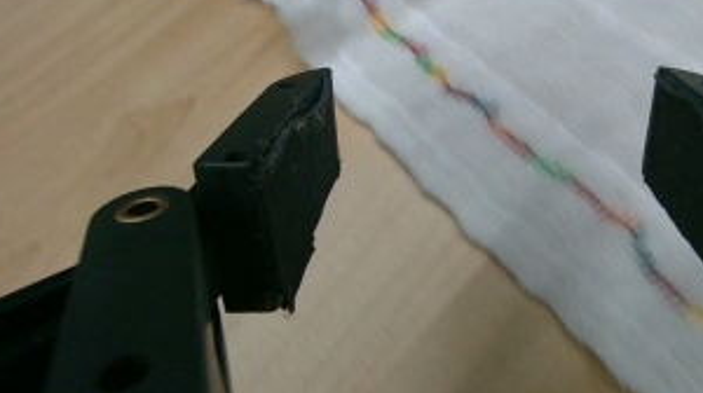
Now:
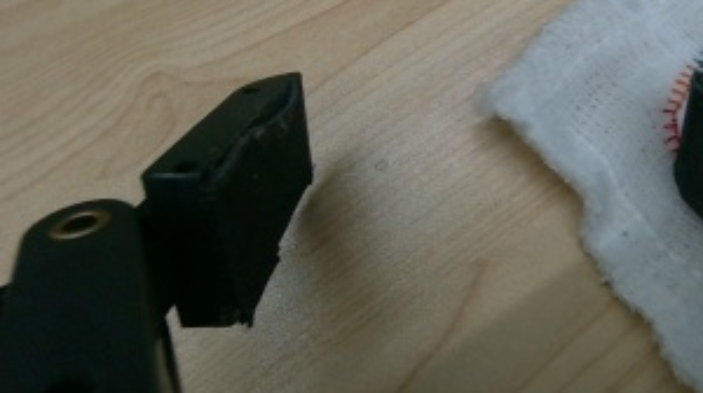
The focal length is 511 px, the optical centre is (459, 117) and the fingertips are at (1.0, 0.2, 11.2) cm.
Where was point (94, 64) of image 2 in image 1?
[86, 119]
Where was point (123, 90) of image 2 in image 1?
[109, 129]
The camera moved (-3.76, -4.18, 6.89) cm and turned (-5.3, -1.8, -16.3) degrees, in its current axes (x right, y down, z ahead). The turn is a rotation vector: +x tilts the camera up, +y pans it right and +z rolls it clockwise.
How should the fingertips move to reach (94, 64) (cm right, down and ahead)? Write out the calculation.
In image 1: (86, 119)
Lens distortion: small
Without the rotation = (86, 119) rotated by (5.3, 1.8, 16.3) degrees = (126, -29)
Disparity in y = -29 - 64 = -93 px
Pixels from centre = -29 - 117 = -146 px
Depth = (focal length × move down - pixels from centre × move ahead) / disparity = (511 × (-4.18) - (-146) × 6.89) / (-93) = (-2135.98 - (-1005.94)) / (-93) = -1130.04 / (-93) = 12.2 cm
Right of the camera = (x - centre x) × depth / focal length = (94 - 459) × 12.2 / 511 = -8.7 cm
Down from the camera = (y - centre y) × depth / focal length = (64 - 117) × 12.2 / 511 = -1.3 cm
From the fingertips = (right, down, depth) - fingertips = (-8.7, -1.3, 12.2) - (1.0, 0.2, 11.2) = (-9.7, -1.5, 1.0) cm
Between the fingers? no
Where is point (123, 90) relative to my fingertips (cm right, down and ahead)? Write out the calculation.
In image 1: (109, 129)
Lens distortion: small
Without the rotation = (109, 129) rotated by (5.3, 1.8, 16.3) degrees = (145, -13)
Disparity in y = -13 - 90 = -103 px
Pixels from centre = -13 - 117 = -130 px
Depth = (focal length × move down - pixels from centre × move ahead) / disparity = (511 × (-4.18) - (-130) × 6.89) / (-103) = (-2135.98 - (-895.7)) / (-103) = -1240.28 / (-103) = 12.0 cm
Right of the camera = (x - centre x) × depth / focal length = (123 - 459) × 12.0 / 511 = -7.9 cm
Down from the camera = (y - centre y) × depth / focal length = (90 - 117) × 12.0 / 511 = -0.6 cm
From the fingertips = (right, down, depth) - fingertips = (-7.9, -0.6, 12.0) - (1.0, 0.2, 11.2) = (-8.9, -0.8, 0.8) cm
Between the fingers? no
